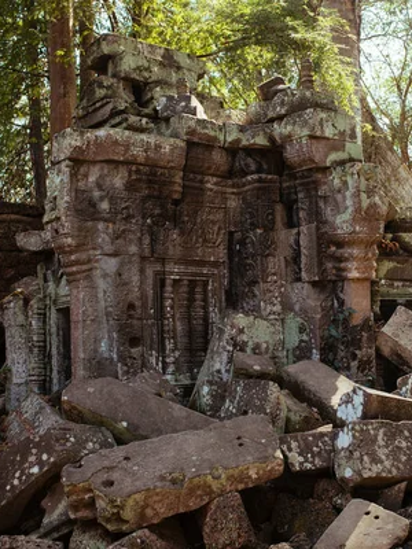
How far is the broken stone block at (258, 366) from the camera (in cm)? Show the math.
Opposite edges: (232, 365), (278, 369)
Actual size: about 31.8 cm
Size in pixels = sqrt((278 - 232)^2 + (369 - 365)^2) = 46 px
Focal length: about 770 px
Depth = focal length * actual size / size in pixels = 770 * 31.8 / 46 = 532.3 cm
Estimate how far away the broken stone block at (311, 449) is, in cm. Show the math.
Opposite edges: (280, 445), (334, 445)
Actual size: about 30.0 cm
Size in pixels = 334 - 280 = 54 px
Depth = focal length * actual size / size in pixels = 770 * 30.0 / 54 = 427.8 cm
